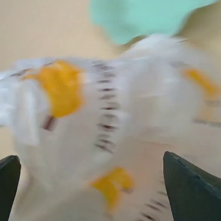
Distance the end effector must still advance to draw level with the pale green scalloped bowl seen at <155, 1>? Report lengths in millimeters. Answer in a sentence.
The pale green scalloped bowl seen at <155, 1> lies ahead of the gripper tips, along the gripper axis, by 365mm.
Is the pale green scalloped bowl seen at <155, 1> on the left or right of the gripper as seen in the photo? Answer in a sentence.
The side of the gripper that the pale green scalloped bowl seen at <155, 1> is on is the right.
